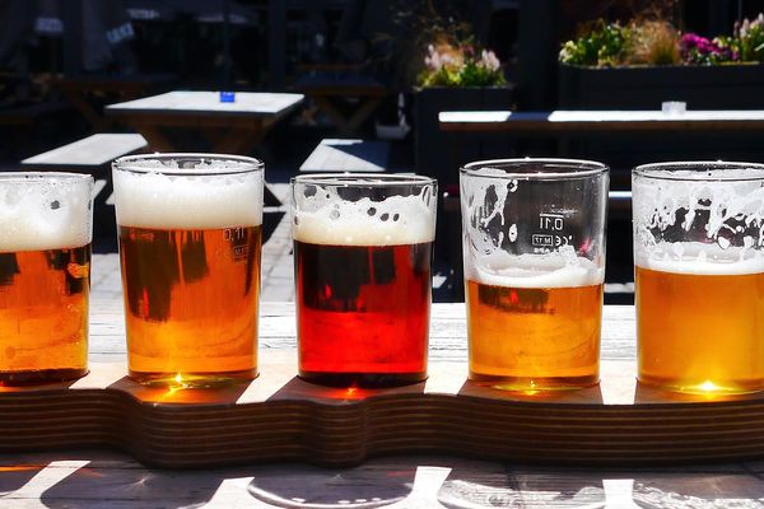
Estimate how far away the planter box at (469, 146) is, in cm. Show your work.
Endpoints: (414, 143), (511, 143)
Physical size ≈ 20.3 cm
Size in pixels = 511 − 414 = 97 px
Focal length ≈ 2790 px
Depth = focal length × physical size / size in pixels = 2790 × 20.3 / 97 = 583.9 cm
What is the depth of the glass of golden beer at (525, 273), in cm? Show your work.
Endpoints: (532, 157), (530, 391)
Physical size ≈ 8.0 cm
Size in pixels = √((532 − 530)² + (391 − 157)²) = 234 px
Depth = focal length × physical size / size in pixels = 2790 × 8.0 / 234 = 95.4 cm
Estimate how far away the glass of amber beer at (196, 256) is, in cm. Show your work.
Endpoints: (188, 153), (188, 387)
Physical size ≈ 8.0 cm
Size in pixels = 387 − 153 = 234 px
Depth = focal length × physical size / size in pixels = 2790 × 8.0 / 234 = 95.4 cm
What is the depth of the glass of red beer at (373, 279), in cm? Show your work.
Endpoints: (363, 174), (363, 386)
Physical size ≈ 7.3 cm
Size in pixels = 386 − 174 = 212 px
Depth = focal length × physical size / size in pixels = 2790 × 7.3 / 212 = 96.1 cm
